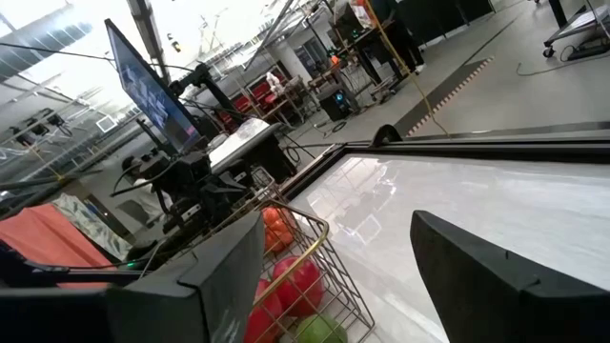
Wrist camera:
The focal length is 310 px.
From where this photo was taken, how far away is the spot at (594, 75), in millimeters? The camera is 1948 mm from the spot at (594, 75).
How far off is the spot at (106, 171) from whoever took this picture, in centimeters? The spot at (106, 171) sits about 407.3 cm away.
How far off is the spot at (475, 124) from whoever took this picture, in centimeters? Approximately 234.5 cm.
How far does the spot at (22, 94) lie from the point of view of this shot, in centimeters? That's 370.8 cm.
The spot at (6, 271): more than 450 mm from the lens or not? Yes
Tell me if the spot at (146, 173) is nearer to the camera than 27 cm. No
